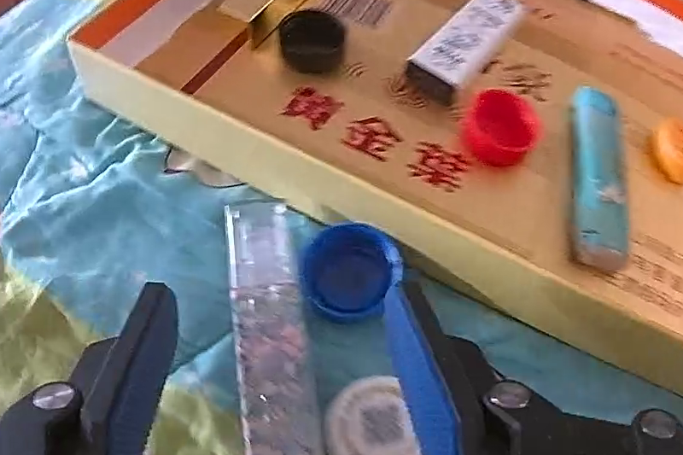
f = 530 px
- Numbering them 1 and 2 from the left in this photo, which gets number 1, the red cap at (500,126) or the black cap at (311,33)? Format: JSON
- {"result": "the black cap"}
- If a box is put right beside the black cap at (311,33) on its right-hand side in the picture, is it horizontally closer to the red cap at (500,126) than the black cap at (311,33) is? Format: JSON
- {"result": "yes"}
